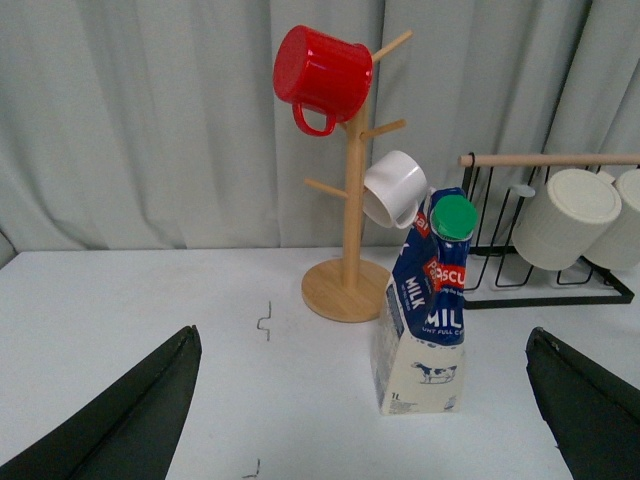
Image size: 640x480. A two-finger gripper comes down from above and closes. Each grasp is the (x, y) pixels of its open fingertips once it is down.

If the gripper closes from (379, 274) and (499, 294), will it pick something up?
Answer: No

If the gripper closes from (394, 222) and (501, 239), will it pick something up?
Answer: Yes

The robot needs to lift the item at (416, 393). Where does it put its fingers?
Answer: [[413, 210], [467, 258]]

